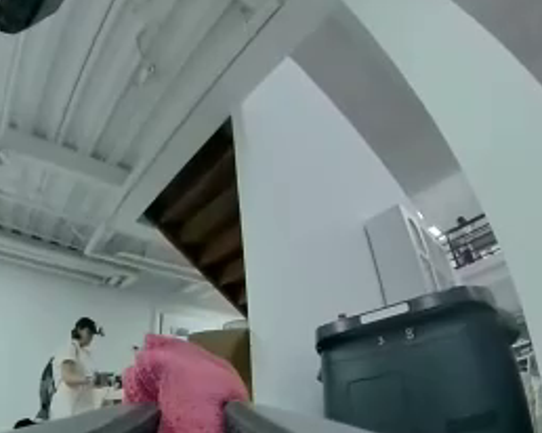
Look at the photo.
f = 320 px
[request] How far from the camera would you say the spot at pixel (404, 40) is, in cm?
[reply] 79.2
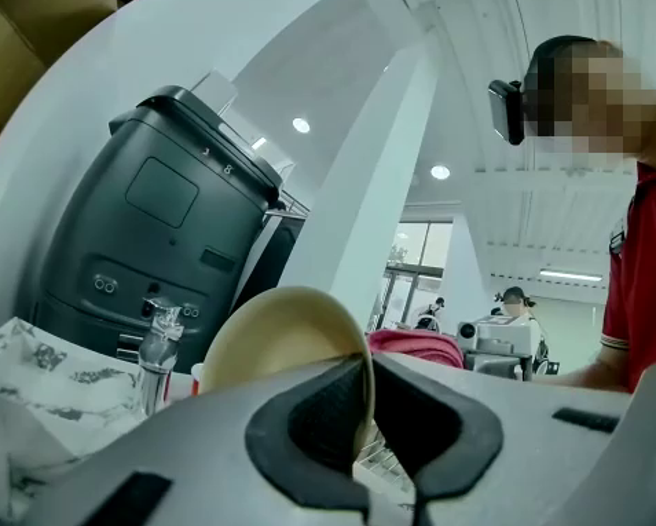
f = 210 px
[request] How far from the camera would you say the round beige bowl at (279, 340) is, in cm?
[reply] 13.4
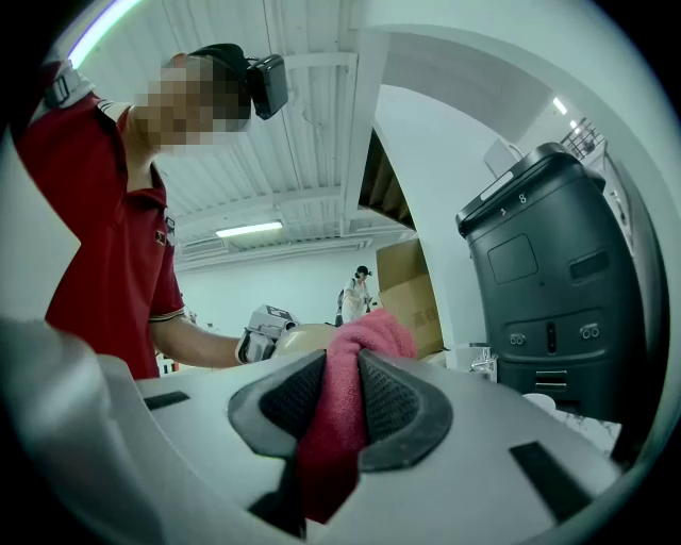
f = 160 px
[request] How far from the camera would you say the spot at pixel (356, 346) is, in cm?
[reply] 10.6
